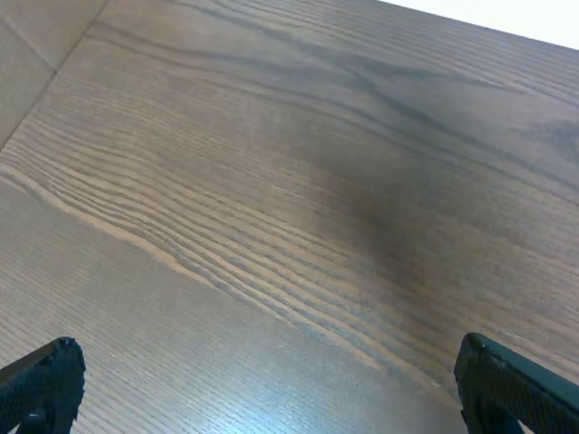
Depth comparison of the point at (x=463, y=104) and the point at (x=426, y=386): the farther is the point at (x=463, y=104).
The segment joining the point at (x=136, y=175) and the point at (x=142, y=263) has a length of 9.2 cm.
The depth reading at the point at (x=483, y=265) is 33.7 cm.
